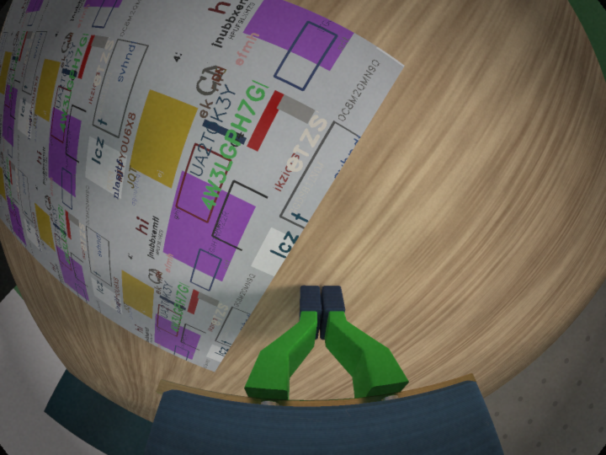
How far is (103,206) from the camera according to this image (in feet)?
0.268

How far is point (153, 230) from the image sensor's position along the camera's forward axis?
87 millimetres

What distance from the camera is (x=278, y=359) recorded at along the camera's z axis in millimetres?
65

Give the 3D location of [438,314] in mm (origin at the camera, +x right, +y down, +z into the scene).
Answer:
(78, 50, 111)

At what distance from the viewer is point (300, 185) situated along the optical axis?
0.078 m

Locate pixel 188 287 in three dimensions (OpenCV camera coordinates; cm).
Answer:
(-5.6, 3.0, 10.2)

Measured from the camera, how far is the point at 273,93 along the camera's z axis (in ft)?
0.209

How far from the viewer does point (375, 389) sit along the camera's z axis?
56 millimetres

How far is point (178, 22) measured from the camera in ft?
0.161

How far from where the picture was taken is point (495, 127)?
0.064 metres

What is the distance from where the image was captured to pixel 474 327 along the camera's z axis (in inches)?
4.76
